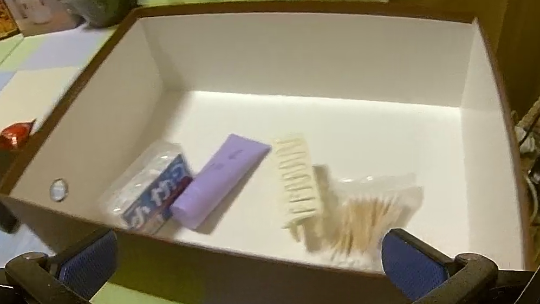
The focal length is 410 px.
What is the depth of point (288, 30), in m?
0.37
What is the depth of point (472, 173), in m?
0.30
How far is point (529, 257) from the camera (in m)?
0.16
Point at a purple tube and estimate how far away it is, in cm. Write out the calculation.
Pixel: (238, 154)
Edges: (205, 165), (231, 190)
Size in the image = sqrt((231 - 205)^2 + (190 - 165)^2) = 36 px
True size ≈ 3.2 cm
Depth = focal length * true size / size in the image = 410 * 3.2 / 36 = 36.4 cm
